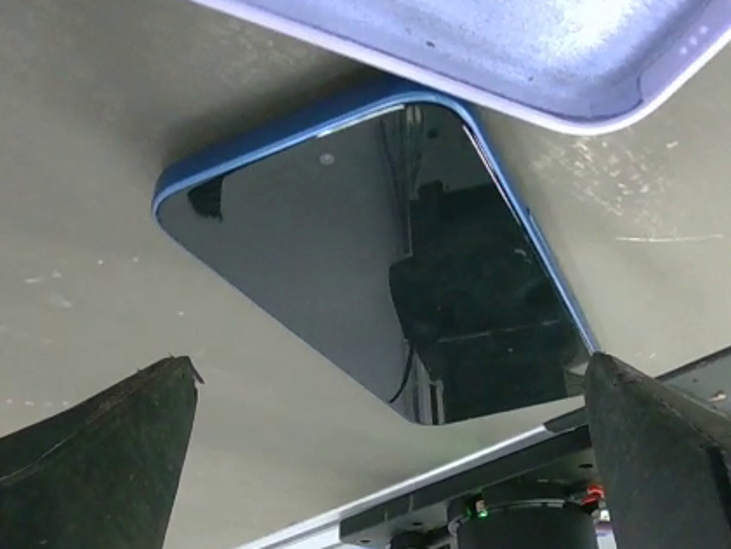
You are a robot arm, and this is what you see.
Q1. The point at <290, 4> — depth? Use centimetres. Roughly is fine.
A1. 11 centimetres

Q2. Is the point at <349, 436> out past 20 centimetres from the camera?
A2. yes

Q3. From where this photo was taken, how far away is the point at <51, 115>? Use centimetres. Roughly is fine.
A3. 13 centimetres

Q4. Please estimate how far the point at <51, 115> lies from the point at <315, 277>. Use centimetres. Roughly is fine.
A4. 7 centimetres

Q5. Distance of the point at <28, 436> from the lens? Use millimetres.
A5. 99 millimetres

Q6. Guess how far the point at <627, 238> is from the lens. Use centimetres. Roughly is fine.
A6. 17 centimetres

